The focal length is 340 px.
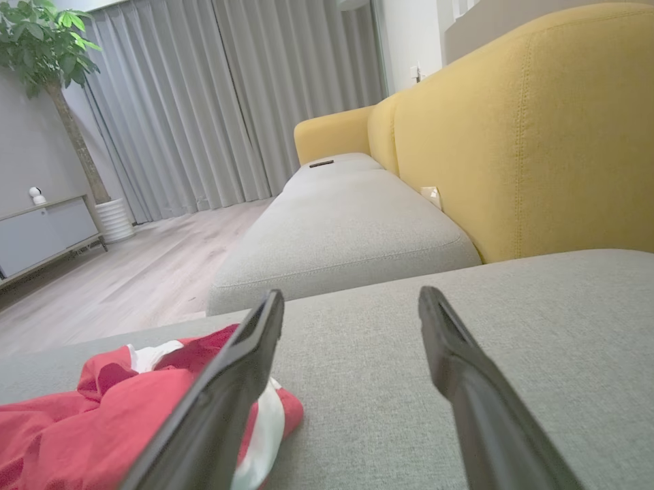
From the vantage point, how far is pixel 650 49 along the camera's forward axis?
451mm

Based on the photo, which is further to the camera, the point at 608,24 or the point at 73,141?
the point at 73,141

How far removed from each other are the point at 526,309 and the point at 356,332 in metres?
0.17

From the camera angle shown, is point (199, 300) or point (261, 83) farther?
point (261, 83)

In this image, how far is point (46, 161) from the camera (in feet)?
9.98

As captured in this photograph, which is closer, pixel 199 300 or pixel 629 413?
pixel 629 413

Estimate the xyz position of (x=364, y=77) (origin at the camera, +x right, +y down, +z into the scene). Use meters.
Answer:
(0.384, -1.704, 3.546)

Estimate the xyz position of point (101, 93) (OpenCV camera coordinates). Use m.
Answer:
(-2.338, -1.572, 3.688)

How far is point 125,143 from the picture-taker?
3.83 meters

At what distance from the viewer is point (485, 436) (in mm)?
61

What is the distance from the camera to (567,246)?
543 millimetres

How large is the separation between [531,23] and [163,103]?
392.2 centimetres

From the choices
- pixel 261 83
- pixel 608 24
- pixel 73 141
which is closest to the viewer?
pixel 608 24

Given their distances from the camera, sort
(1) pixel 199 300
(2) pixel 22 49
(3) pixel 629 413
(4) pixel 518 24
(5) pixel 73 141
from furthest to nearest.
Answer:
(5) pixel 73 141 → (2) pixel 22 49 → (1) pixel 199 300 → (4) pixel 518 24 → (3) pixel 629 413

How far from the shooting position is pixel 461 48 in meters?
1.45

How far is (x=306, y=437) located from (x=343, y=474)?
3.8cm

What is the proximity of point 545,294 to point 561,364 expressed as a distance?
11.4 cm

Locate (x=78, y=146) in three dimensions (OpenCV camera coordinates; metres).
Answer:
(-2.235, -0.883, 3.175)

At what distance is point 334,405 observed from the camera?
239 mm

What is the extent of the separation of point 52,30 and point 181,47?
1077mm

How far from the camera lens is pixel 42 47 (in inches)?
108.53

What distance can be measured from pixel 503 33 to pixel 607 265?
1.03 m

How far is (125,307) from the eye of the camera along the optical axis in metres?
1.63
